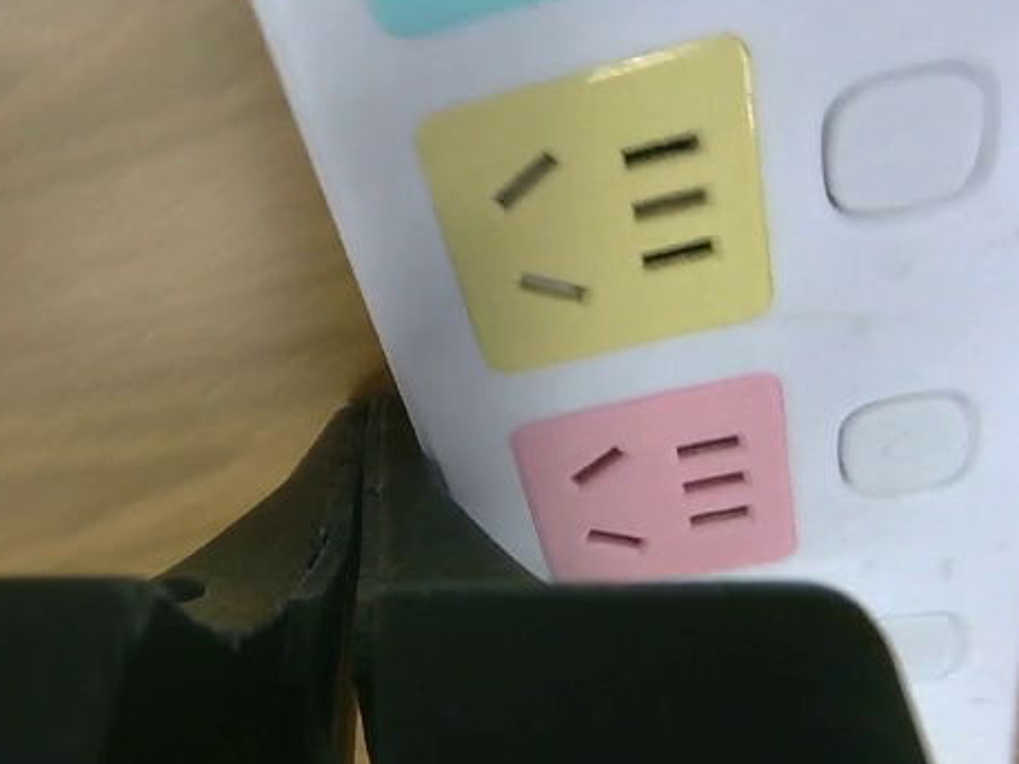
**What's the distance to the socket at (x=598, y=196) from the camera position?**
10.2 cm

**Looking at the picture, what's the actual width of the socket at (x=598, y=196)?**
3.7 cm

